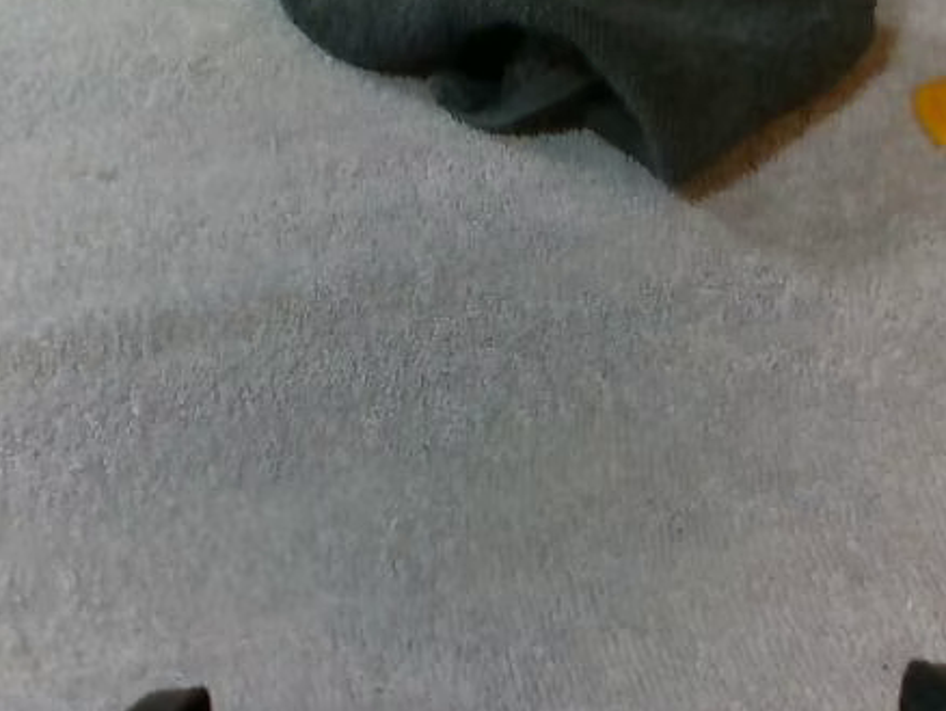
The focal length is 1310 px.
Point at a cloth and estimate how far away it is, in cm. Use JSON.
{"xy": [666, 44], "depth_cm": 38.1}
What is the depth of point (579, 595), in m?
0.32
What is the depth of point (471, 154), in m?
0.42
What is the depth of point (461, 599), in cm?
32.3
